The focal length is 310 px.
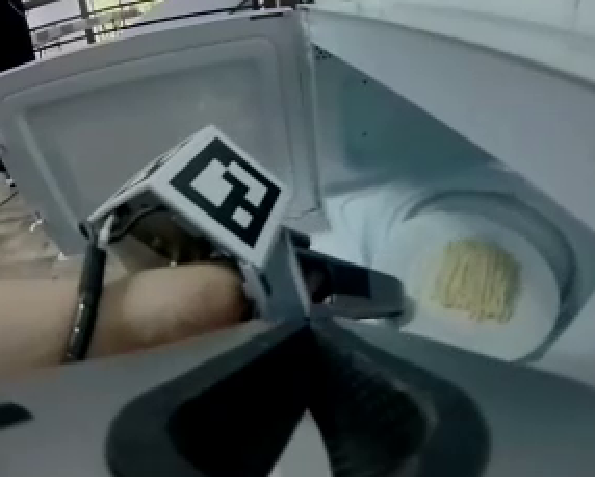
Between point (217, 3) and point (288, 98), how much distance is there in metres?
2.458

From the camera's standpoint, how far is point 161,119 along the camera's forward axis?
277 millimetres

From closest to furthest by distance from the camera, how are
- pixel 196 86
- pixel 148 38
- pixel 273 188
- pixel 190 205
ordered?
pixel 190 205
pixel 273 188
pixel 148 38
pixel 196 86

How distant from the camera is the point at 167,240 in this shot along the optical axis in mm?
162

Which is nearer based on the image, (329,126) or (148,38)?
(148,38)

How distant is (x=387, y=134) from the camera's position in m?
0.329

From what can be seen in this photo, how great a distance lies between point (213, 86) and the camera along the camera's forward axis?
26.3 cm

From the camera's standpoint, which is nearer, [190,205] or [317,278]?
[190,205]

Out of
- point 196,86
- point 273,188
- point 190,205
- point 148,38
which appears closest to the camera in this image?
point 190,205

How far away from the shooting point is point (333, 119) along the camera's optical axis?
302 millimetres

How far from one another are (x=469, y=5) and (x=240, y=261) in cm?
56.0

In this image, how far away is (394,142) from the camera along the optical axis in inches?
13.29

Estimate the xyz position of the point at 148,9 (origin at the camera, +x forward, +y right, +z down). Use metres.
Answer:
(1.855, -1.183, -1.668)

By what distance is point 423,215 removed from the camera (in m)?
0.314

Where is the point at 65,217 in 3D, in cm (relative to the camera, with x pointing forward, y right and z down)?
(33.5, -27.7, -1.3)

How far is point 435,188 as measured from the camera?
1.127 feet

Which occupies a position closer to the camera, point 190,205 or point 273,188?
point 190,205

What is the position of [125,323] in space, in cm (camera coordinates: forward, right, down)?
(12.4, -7.0, 3.7)

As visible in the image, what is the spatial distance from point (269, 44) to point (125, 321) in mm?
242

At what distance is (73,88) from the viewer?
0.238 m

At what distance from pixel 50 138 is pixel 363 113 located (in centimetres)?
33.1

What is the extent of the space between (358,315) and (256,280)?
0.085m

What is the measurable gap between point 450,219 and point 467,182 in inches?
3.06
